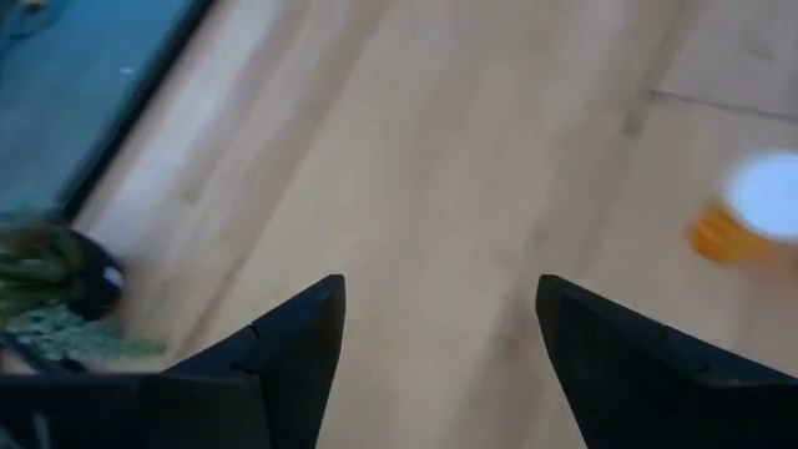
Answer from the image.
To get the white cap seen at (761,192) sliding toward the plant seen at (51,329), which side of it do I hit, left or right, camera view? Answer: Right.
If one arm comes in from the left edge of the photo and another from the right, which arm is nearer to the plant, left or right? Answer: Left.
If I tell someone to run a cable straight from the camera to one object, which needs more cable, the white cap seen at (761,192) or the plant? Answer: The plant.
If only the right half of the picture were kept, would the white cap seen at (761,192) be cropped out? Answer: No.
